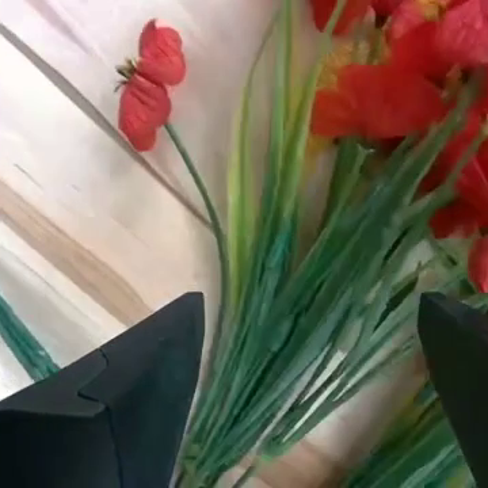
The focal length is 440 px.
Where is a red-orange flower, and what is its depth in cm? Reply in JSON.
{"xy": [384, 102], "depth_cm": 12.1}
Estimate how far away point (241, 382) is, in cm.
14.5
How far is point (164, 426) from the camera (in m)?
0.079
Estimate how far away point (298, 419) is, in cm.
15.6
